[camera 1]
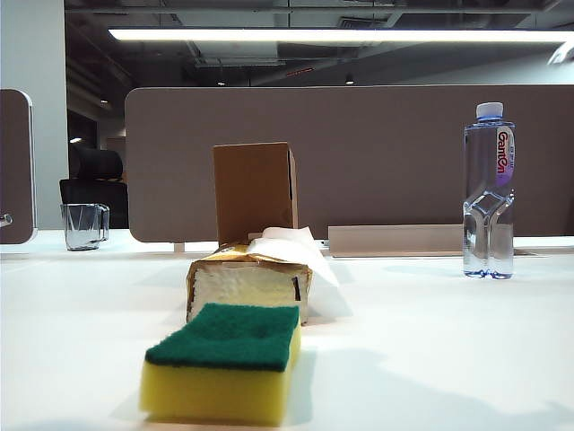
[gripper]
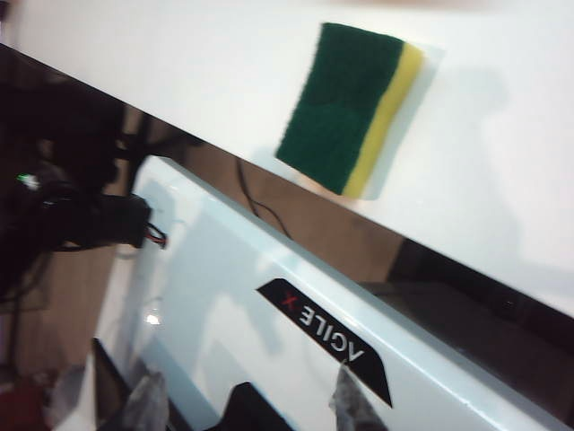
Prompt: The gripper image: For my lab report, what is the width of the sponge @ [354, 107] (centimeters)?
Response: 7.0 centimetres

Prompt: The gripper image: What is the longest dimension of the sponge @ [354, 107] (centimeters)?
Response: 10.1 centimetres

